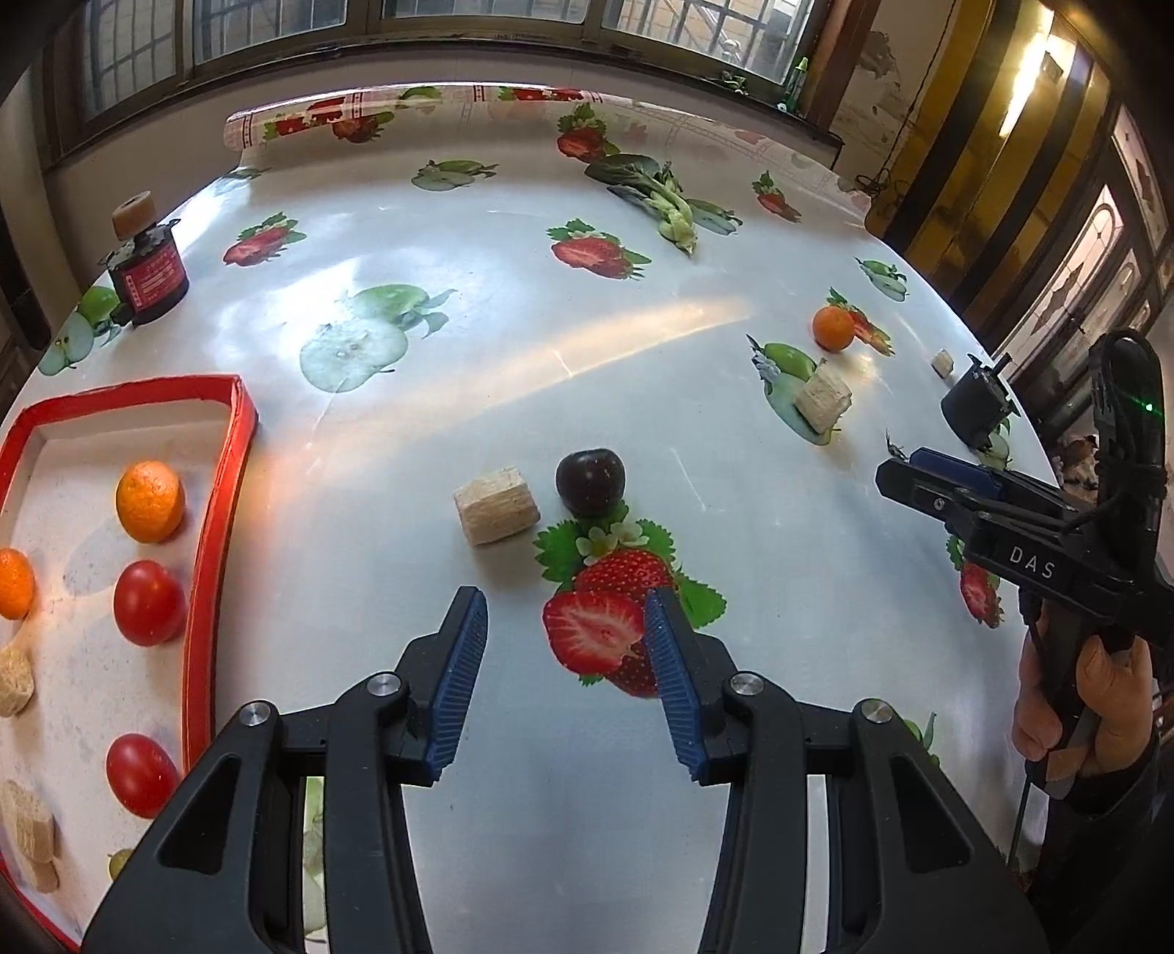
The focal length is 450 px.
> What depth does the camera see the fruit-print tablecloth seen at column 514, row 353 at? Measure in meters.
0.230 m, roughly.
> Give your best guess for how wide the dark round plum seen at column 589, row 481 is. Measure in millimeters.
It measures about 27 mm.
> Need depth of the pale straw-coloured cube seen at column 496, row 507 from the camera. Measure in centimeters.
About 15.9 cm.
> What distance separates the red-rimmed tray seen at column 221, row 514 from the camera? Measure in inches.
It's roughly 5.3 in from the lens.
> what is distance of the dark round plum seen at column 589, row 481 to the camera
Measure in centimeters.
17.2 cm or so.
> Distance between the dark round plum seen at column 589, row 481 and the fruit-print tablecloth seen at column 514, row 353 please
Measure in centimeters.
They're about 9.6 cm apart.
